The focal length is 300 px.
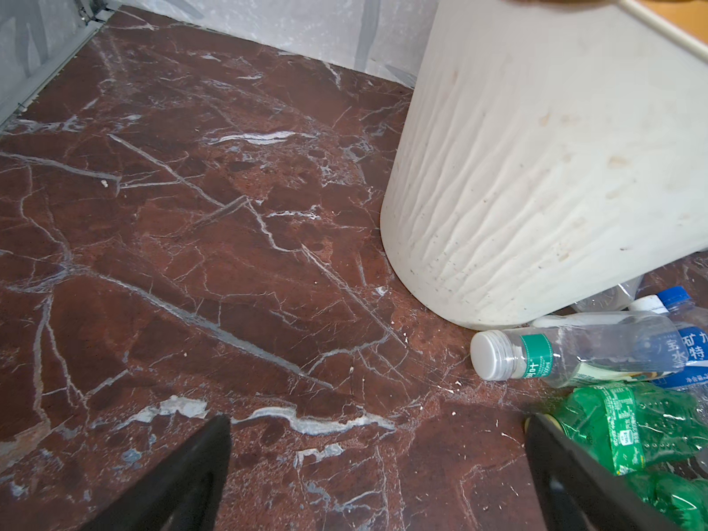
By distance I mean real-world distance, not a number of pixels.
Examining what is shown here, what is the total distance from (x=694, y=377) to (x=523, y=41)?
13.74 inches

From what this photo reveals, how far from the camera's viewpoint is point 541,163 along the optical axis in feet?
0.46

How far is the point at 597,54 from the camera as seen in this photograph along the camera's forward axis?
0.10 meters

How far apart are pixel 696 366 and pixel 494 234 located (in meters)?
0.28

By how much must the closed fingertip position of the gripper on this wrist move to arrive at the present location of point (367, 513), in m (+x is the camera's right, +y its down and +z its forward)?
(0.004, 0.118, 0.122)

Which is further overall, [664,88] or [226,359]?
[226,359]

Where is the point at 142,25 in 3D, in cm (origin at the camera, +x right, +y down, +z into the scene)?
(-28.1, -30.2, 42.2)

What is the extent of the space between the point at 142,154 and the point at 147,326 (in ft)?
0.59

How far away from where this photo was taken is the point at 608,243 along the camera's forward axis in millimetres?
153

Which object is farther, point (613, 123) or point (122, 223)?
point (122, 223)

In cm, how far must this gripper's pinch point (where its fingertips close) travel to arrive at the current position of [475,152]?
14.6

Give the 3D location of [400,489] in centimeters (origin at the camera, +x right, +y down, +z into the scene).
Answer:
(3.7, 16.0, 22.6)

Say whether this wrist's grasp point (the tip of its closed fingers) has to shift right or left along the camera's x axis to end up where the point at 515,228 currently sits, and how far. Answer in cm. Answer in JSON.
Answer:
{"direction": "right", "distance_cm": 9.2}

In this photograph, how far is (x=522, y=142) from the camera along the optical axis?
0.464 feet

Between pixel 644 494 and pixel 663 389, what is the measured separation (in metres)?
0.09

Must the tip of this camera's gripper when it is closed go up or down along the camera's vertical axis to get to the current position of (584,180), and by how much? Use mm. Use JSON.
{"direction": "up", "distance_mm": 88}

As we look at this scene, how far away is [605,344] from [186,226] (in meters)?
0.40

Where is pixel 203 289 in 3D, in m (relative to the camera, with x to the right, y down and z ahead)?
(-0.130, 0.020, 0.271)

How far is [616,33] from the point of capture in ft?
0.32

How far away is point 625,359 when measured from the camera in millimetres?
254

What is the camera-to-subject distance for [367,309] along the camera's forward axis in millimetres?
290

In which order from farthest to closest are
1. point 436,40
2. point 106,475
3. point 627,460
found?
1. point 627,460
2. point 106,475
3. point 436,40

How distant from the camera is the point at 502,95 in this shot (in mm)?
139

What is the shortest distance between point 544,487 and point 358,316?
0.21 meters

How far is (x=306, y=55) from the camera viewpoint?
46.8cm

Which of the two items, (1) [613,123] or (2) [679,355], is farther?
(2) [679,355]

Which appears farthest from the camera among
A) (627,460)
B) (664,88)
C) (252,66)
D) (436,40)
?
(252,66)
